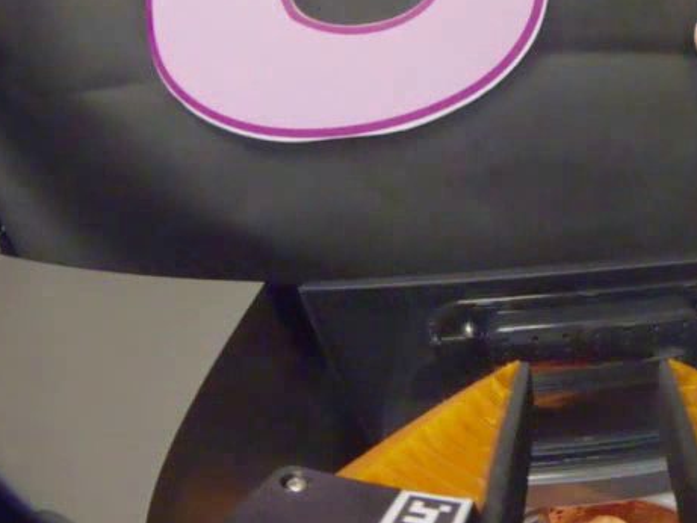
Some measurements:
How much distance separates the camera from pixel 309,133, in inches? 12.0 inches
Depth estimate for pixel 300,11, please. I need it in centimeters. 26.6 centimeters
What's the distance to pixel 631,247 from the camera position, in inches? 12.4 inches
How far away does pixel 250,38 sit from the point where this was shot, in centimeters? 28.0 centimeters
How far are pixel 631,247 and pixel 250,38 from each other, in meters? 0.310 meters
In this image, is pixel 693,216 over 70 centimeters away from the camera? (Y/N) N
